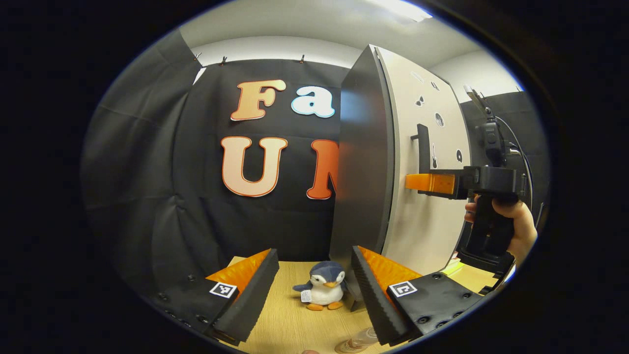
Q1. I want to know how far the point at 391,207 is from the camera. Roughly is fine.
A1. 26 centimeters

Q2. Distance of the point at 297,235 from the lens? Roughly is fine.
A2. 68 centimeters

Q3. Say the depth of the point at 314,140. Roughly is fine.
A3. 69 centimeters

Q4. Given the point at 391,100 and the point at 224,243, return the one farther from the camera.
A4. the point at 224,243

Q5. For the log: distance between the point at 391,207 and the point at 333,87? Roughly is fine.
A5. 83 centimeters

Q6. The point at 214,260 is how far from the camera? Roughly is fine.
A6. 64 centimeters

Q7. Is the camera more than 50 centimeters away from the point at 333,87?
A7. yes

